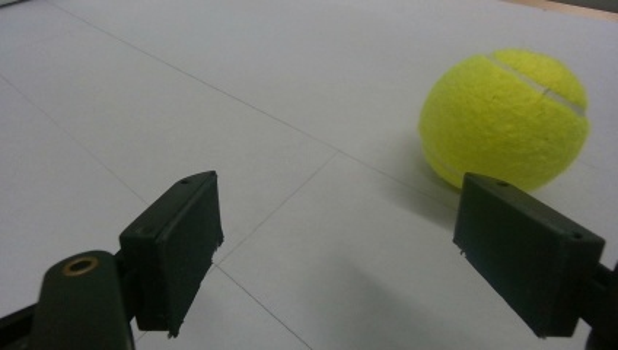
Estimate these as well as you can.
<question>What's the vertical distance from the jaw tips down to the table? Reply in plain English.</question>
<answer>The tips are 42 millimeters up.</answer>
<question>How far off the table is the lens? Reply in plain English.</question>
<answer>The camera is at 130 millimeters.</answer>
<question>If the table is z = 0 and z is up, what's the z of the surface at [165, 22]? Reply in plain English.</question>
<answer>Its height is 0 millimeters.</answer>
